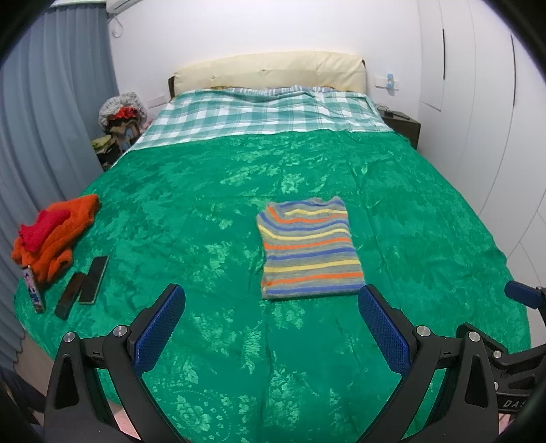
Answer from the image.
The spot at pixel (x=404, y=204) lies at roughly 455 millimeters from the camera.
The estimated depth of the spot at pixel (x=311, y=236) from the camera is 410 millimeters.
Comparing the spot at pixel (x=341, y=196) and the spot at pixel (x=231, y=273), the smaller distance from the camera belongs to the spot at pixel (x=231, y=273).
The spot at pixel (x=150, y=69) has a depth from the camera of 1297 millimeters.
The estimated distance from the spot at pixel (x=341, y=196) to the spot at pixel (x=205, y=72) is 1464 millimeters.
